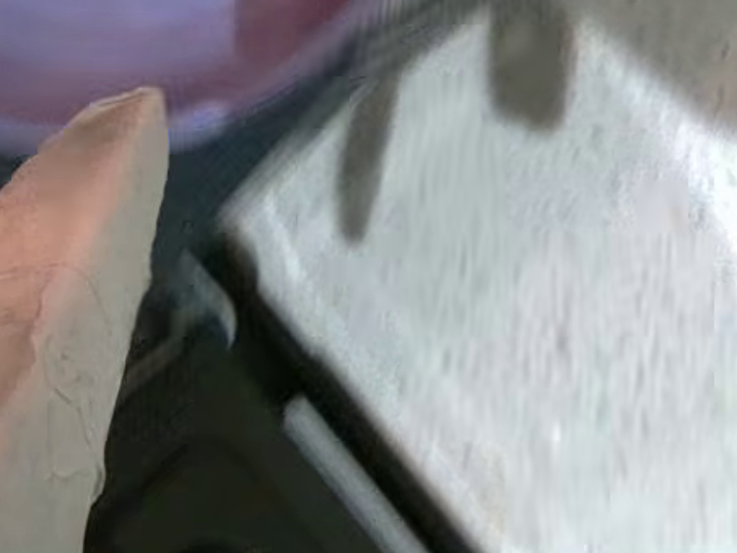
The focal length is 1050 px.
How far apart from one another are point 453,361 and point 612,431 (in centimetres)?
4.4

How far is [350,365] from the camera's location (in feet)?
0.964

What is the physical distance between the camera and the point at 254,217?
0.951ft

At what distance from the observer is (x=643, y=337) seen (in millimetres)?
250

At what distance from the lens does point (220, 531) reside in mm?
279

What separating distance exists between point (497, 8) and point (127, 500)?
0.151 meters

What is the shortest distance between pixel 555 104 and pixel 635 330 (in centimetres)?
5.8

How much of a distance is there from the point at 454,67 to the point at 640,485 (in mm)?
116

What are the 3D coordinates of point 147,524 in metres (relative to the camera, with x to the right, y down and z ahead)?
(-0.056, 0.062, 0.273)

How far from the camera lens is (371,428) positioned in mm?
300

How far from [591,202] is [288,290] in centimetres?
9.4

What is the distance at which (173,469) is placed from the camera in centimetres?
27.6

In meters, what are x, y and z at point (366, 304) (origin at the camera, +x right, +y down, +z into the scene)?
(0.000, 0.007, 0.283)

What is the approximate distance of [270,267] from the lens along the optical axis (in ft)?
0.968

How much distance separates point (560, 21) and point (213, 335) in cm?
12.5

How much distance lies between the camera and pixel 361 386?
0.969 feet

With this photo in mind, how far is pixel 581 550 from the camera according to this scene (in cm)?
28.8

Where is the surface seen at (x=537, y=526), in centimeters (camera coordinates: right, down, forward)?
(4.6, 6.8, 29.0)
